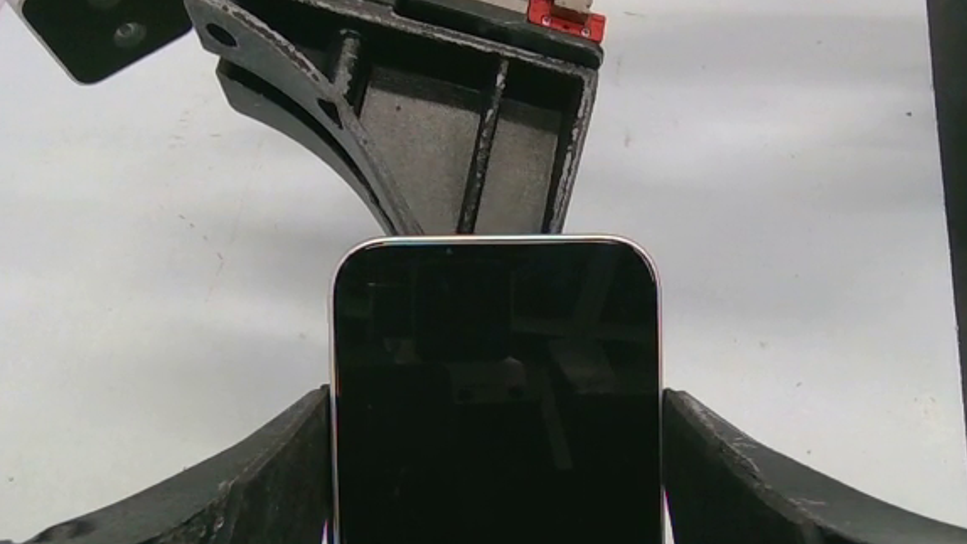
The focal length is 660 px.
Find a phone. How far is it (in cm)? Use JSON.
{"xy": [497, 541], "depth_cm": 14.1}
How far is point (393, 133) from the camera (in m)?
0.172
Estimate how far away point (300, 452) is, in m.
0.118
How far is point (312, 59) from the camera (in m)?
0.168
